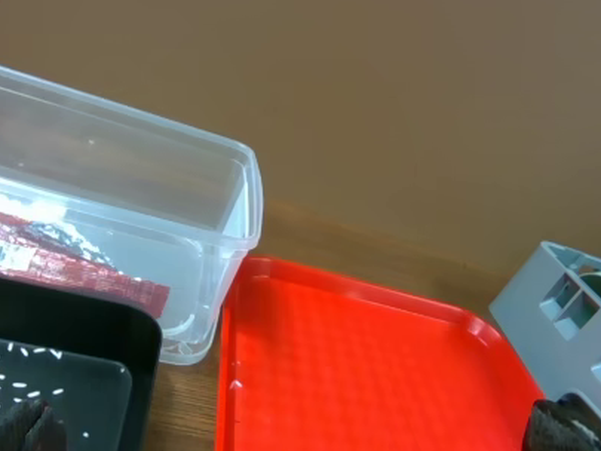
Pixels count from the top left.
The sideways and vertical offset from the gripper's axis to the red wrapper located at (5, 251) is 0.17 m left and 0.05 m down.
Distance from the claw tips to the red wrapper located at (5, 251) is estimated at 0.25 m.
